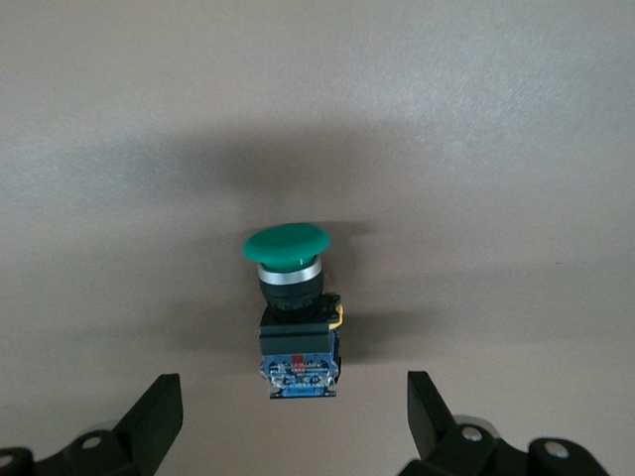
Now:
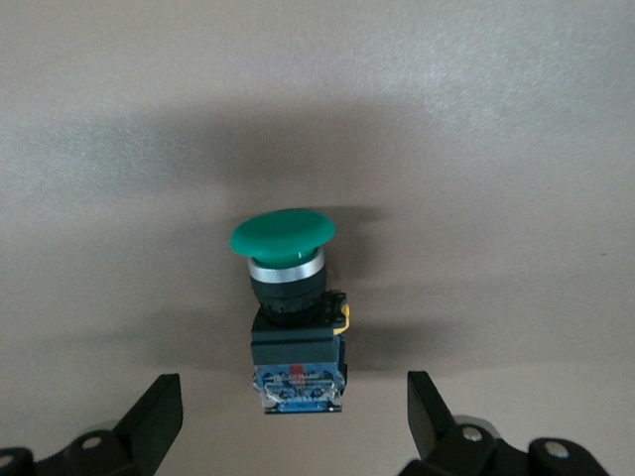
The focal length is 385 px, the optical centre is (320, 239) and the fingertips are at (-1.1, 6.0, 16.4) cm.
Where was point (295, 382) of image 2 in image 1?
[296, 370]
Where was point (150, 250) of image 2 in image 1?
[172, 257]
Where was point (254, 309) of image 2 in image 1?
[262, 307]
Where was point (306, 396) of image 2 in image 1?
[305, 382]
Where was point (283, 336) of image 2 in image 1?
[286, 330]
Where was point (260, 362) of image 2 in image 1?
[267, 352]
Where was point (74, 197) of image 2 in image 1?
[109, 212]
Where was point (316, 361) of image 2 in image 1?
[314, 351]
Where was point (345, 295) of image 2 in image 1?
[340, 296]
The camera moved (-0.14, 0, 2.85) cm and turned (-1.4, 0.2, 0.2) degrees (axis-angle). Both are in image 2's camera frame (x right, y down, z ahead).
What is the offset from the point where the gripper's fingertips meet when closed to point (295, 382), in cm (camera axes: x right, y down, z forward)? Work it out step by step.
Match in image 1: (296, 370)
Lens distortion: small
Without the rotation = (296, 370) rotated by (1.4, -0.2, -0.2) degrees = (295, 360)
Shift in y = 360 - 382 = -22 px
Pixels from centre = 360 - 239 = 121 px
Depth = (focal length · move down - pixels from centre · move ahead) / shift = (385 · 0 - 121 · 2.85) / (-22) = (0 - 344.85) / (-22) = -344.85 / (-22) = 15.7 cm
Right of the camera = (x - centre x) · depth / focal length = (295 - 320) · 15.7 / 385 = -1.0 cm
Down from the camera = (y - centre y) · depth / focal length = (382 - 239) · 15.7 / 385 = 5.8 cm
From the fingertips = (right, down, depth) - fingertips = (-1.0, 5.8, 15.7) - (-1.1, 6.0, 16.4) = (0.1, -0.2, -0.7) cm
If I closed now, would that point be between the fingertips? yes
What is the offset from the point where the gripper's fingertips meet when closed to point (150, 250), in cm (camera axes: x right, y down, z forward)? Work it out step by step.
Match in image 1: (172, 257)
Lens distortion: small
Without the rotation = (172, 257) rotated by (1.4, -0.2, -0.2) degrees = (171, 248)
Shift in x = 171 - 150 = 21 px
Pixels from centre = 171 - 320 = -149 px
Depth = (focal length · move right - pixels from centre · move ahead) / shift = (385 · (-0.14) - (-149) · 2.85) / 21 = (-53.9 - (-424.65)) / 21 = 370.75 / 21 = 17.7 cm
Right of the camera = (x - centre x) · depth / focal length = (150 - 320) · 17.7 / 385 = -7.8 cm
Down from the camera = (y - centre y) · depth / focal length = (250 - 239) · 17.7 / 385 = 0.5 cm
From the fingertips = (right, down, depth) - fingertips = (-7.8, 0.5, 17.7) - (-1.1, 6.0, 16.4) = (-6.7, -5.5, 1.3) cm
If I closed now, would that point be between the fingertips? no
